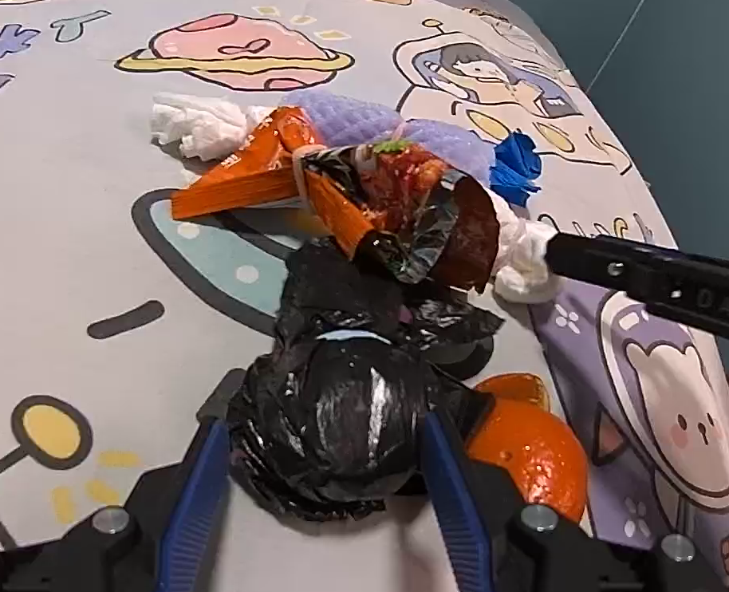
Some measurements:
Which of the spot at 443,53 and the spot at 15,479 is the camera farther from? The spot at 443,53
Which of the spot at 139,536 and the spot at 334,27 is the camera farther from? The spot at 334,27
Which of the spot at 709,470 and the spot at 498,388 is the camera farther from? The spot at 709,470
